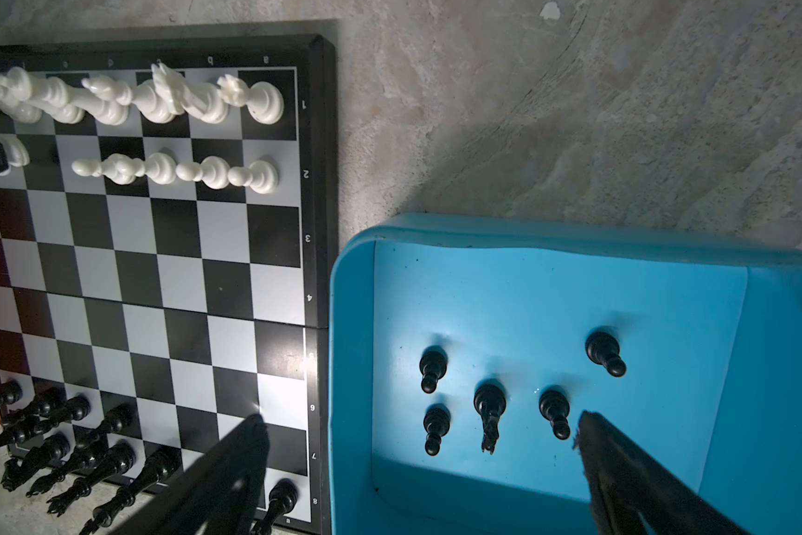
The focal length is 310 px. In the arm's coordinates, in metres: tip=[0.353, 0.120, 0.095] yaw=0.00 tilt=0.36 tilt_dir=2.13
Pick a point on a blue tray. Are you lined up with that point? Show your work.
Blue tray: at (782, 364)
Spot straight below the gripper: (446, 321)
Error right in the picture ≈ 0.140 m
Error up in the picture ≈ 0.003 m
Picture right, in the arm's axes = (cos(yaw), sin(yaw)) = (cos(0.00), sin(0.00)) = (1.000, 0.000)
Picture up, in the arm's axes = (-sin(yaw), cos(yaw)) = (0.000, 1.000)
Move = error right × picture right + error up × picture up = 0.140 × (1.000, 0.000) + 0.003 × (0.000, 1.000) = (0.140, 0.003) m
Target = tip + move = (0.353, 0.120) + (0.140, 0.003) = (0.493, 0.123) m
Distance to move = √(0.140² + 0.003²) = 0.140 m
Lined up (within 0.02 m)? 0.140 ≥ 0.02, so no
